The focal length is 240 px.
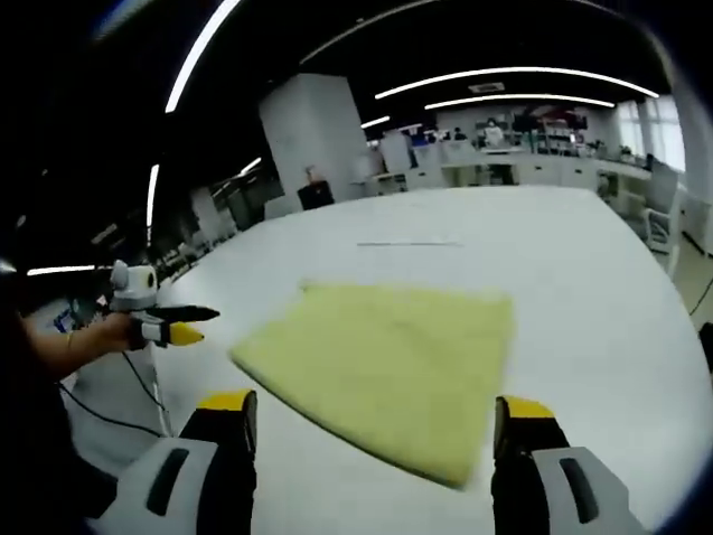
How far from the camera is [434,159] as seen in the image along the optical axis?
2184 millimetres

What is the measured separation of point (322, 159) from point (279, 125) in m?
0.965

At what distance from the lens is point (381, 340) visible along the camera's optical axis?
0.272 metres

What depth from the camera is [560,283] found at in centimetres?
24.4

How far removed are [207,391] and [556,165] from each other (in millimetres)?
2527

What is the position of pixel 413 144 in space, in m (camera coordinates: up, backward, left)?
(1.432, -2.430, -0.634)

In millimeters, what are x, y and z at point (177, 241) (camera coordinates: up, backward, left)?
(711, -4370, 4182)

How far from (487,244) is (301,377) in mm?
398

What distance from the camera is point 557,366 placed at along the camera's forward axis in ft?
0.496

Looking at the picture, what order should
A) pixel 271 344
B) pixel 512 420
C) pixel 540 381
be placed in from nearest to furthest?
pixel 512 420, pixel 540 381, pixel 271 344

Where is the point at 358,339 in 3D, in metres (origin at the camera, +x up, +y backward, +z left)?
(-0.090, -0.286, -0.002)

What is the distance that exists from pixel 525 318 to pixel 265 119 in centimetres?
388.9

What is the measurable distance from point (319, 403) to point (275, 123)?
12.031 ft

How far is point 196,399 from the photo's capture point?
258 millimetres

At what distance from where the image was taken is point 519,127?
410.0 cm

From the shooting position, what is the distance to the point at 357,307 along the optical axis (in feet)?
1.145

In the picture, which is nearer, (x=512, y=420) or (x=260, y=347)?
(x=512, y=420)

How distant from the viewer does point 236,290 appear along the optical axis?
611 mm

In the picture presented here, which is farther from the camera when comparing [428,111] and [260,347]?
[428,111]

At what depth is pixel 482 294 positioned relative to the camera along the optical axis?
0.286 m

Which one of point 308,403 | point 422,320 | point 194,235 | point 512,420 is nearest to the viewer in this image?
point 512,420

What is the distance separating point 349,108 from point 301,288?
361.1 cm

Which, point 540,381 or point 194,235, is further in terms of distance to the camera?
point 194,235
